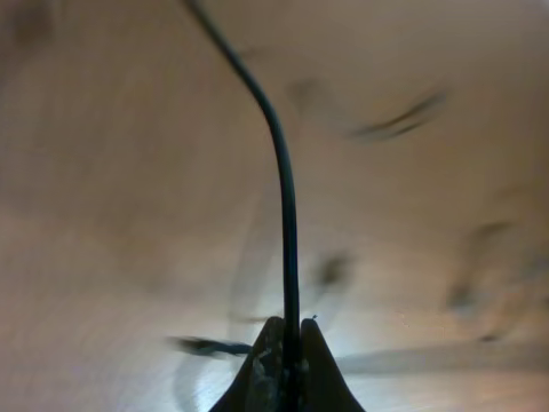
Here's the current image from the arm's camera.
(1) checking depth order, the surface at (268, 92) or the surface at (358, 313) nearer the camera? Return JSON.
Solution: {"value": "surface at (268, 92)"}
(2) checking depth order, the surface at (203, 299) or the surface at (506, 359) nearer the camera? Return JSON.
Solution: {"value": "surface at (203, 299)"}
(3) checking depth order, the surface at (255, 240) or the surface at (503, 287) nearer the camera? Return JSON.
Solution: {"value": "surface at (255, 240)"}
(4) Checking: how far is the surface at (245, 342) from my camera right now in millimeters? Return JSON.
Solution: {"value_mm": 294}
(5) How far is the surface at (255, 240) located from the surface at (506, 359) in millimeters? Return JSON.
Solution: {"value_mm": 479}
